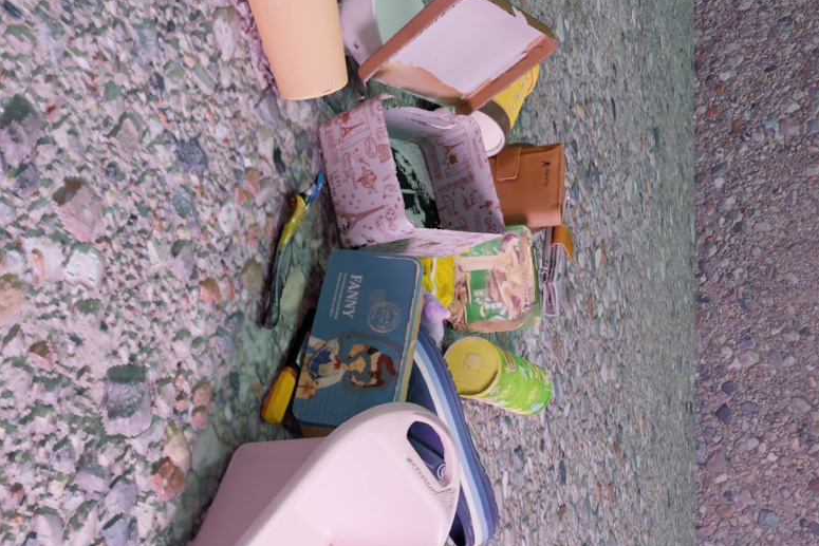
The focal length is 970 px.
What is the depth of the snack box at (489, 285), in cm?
114.0
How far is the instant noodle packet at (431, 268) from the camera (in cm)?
102.3
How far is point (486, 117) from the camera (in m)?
1.063
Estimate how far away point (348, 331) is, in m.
0.799
